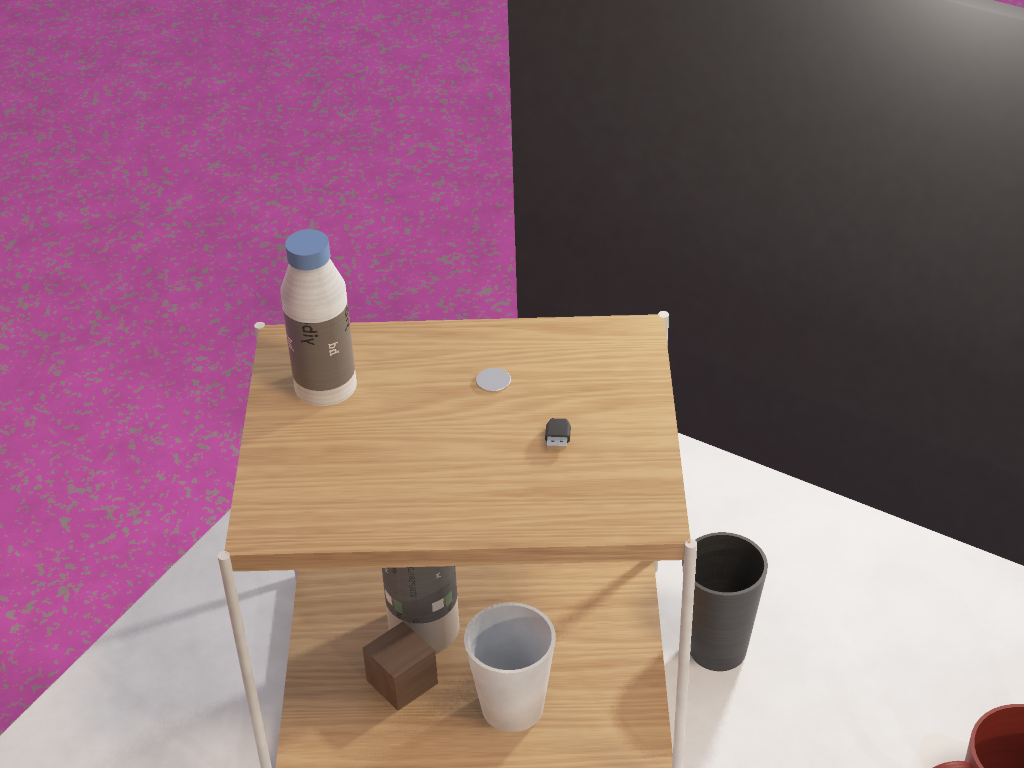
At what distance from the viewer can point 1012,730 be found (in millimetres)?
1318

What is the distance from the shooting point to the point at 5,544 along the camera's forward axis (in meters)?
2.495

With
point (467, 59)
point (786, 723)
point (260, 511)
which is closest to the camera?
point (260, 511)

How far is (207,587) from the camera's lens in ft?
5.013

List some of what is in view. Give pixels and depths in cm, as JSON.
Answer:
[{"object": "coin", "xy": [493, 380], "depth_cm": 128.1}, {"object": "plug", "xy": [557, 433], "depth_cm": 122.7}]

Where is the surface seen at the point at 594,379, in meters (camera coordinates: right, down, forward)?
(0.061, -0.003, 1.282)

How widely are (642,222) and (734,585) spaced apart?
20.45 inches

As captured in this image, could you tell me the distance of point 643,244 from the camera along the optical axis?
1849 mm

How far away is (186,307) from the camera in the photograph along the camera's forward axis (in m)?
2.895

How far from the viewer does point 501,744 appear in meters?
1.373

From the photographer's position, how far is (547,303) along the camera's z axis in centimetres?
198.5

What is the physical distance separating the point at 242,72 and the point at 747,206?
76.13 inches

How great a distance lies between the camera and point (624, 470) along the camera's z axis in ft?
3.967

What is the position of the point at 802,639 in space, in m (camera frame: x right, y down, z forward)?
(0.247, 0.217, 1.466)

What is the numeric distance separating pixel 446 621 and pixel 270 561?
0.975ft

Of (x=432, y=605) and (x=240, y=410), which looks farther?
(x=240, y=410)

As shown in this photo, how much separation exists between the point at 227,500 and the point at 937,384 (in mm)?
1184

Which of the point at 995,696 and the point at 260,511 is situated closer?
the point at 260,511
